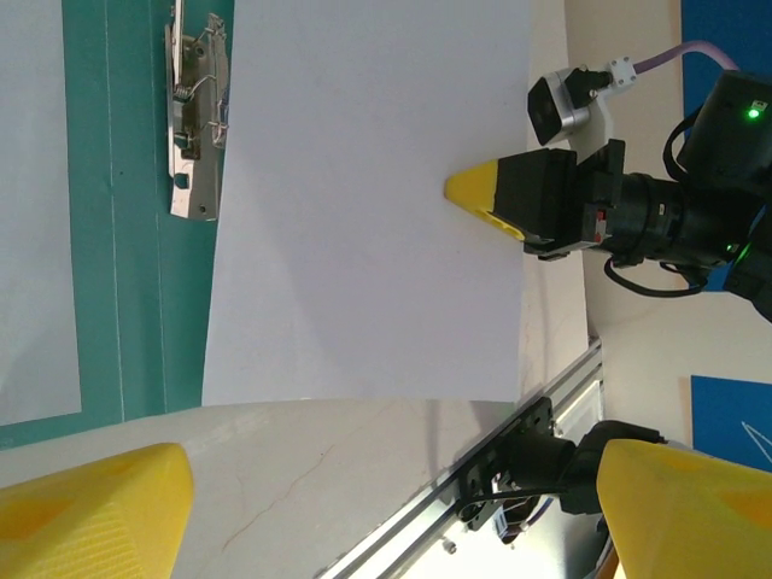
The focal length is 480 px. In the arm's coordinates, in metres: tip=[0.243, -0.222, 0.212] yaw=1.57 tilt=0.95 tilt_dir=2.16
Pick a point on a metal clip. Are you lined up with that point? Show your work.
Metal clip: at (197, 60)
Going straight down, the gripper lands at: (85, 373)
Gap right in the picture ≈ 0.049 m
Gap up in the picture ≈ 0.162 m
Picture right, in the arm's axes = (cos(yaw), sin(yaw)) = (cos(1.57), sin(1.57)) = (0.001, 1.000)
Picture up, in the arm's axes = (-sin(yaw), cos(yaw)) = (-1.000, 0.001)
Move = gap right × picture right + gap up × picture up = 0.049 × (0.001, 1.000) + 0.162 × (-1.000, 0.001) = (-0.162, 0.049) m
Target = tip + move = (0.243, -0.222) + (-0.162, 0.049) = (0.081, -0.173) m
Distance to move = √((-0.162)² + 0.049²) = 0.169 m
Lined up (within 0.02 m)? 0.169 ≥ 0.02, so no
